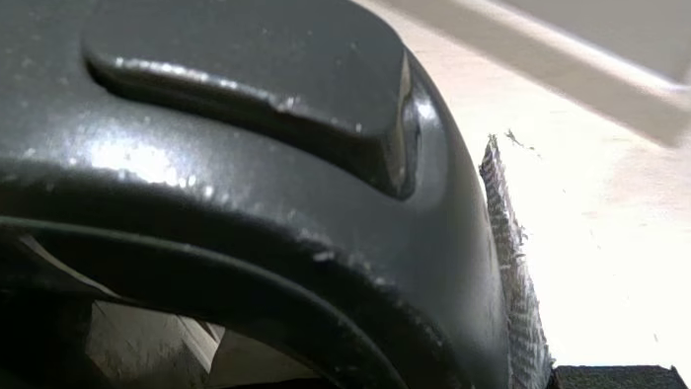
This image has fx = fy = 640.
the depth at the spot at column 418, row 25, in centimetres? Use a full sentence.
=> The camera is separated from the spot at column 418, row 25 by 58.3 centimetres.
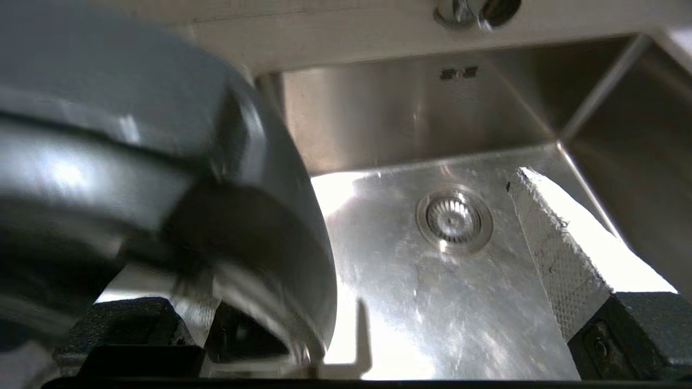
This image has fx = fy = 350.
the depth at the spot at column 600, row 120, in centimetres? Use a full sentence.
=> The camera is separated from the spot at column 600, row 120 by 53.6 centimetres.
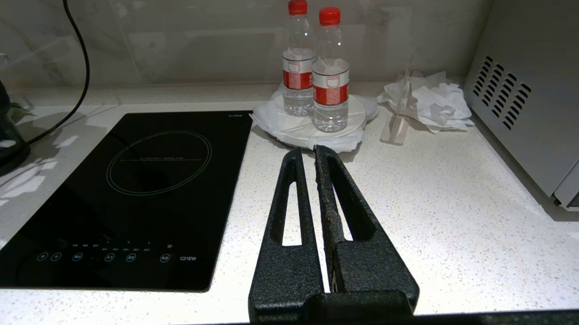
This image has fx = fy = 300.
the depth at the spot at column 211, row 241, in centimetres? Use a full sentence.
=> The camera is separated from the spot at column 211, row 241 by 40.6 centimetres.
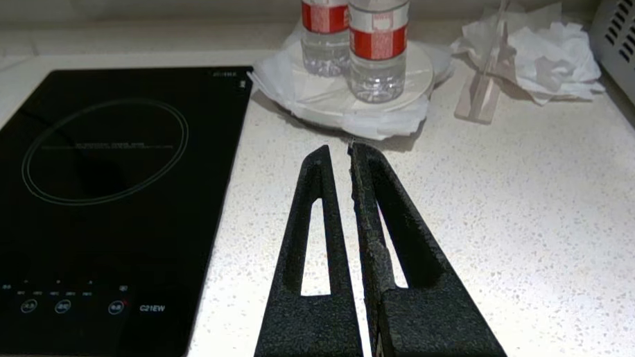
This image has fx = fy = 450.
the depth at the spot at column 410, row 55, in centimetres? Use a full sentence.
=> The camera is separated from the spot at column 410, row 55 by 57.6 centimetres.
